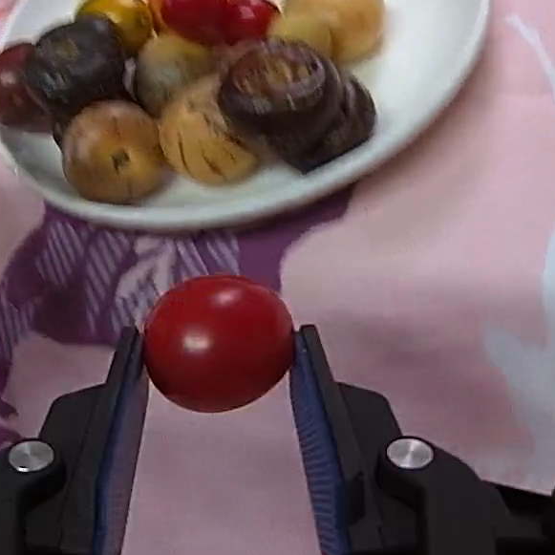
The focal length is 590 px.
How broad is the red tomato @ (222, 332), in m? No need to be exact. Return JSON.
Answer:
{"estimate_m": 0.03}
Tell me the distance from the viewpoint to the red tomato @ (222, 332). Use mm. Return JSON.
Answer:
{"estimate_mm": 109}
